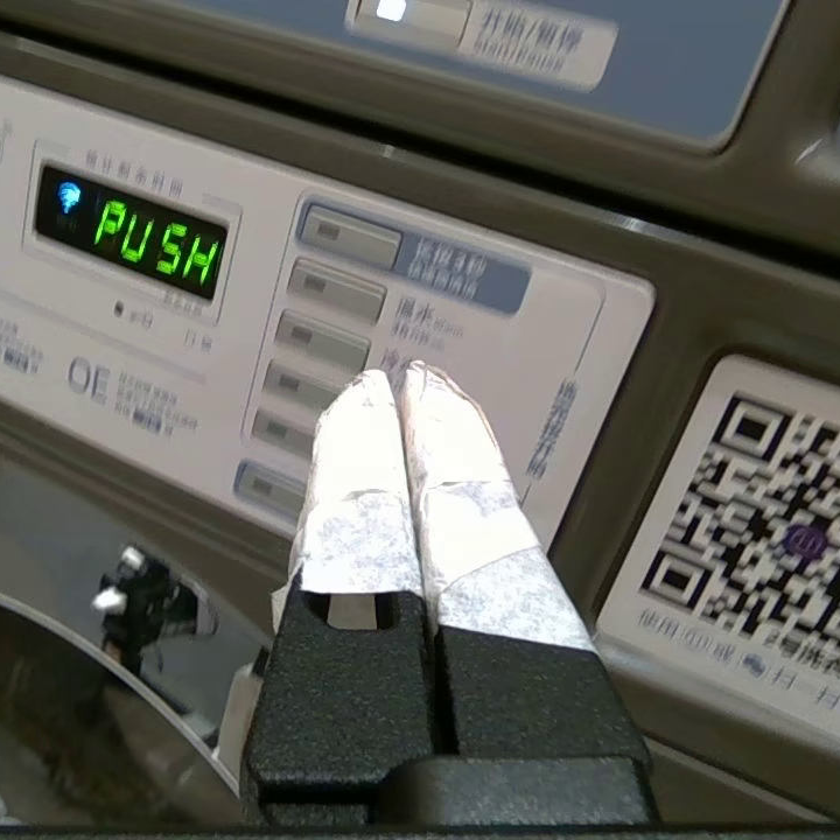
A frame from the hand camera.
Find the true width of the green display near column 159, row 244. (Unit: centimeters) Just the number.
2.2
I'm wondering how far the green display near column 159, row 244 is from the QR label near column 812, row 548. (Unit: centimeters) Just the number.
20.1
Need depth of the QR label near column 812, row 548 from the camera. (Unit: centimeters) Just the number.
19.2
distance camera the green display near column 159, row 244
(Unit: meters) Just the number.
0.232
